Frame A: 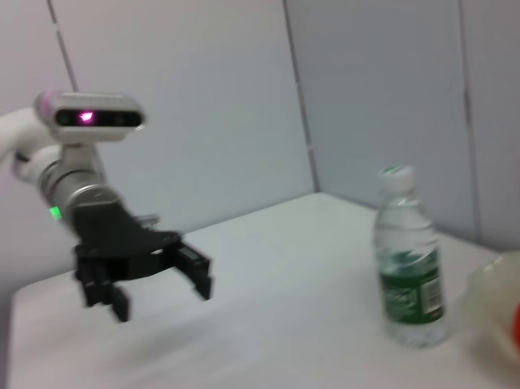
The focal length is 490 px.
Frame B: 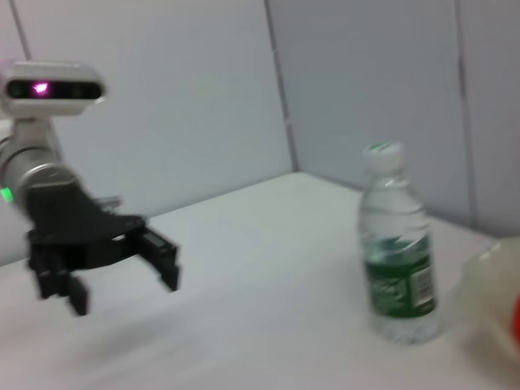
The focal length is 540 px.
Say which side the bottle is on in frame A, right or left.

right

